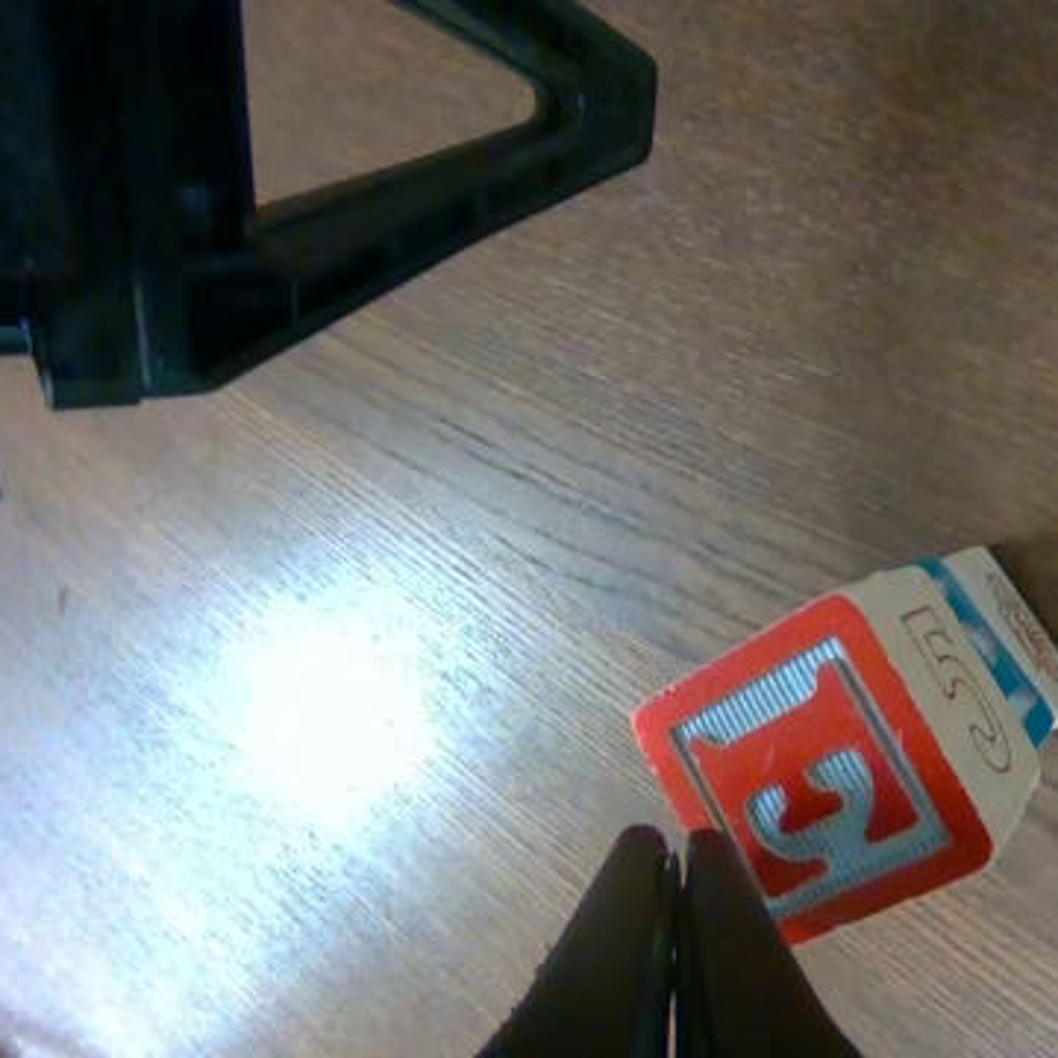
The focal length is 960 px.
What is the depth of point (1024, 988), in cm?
17.5
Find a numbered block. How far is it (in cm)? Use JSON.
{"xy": [836, 747], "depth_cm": 9.7}
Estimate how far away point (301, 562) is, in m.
0.265
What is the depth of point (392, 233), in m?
0.120
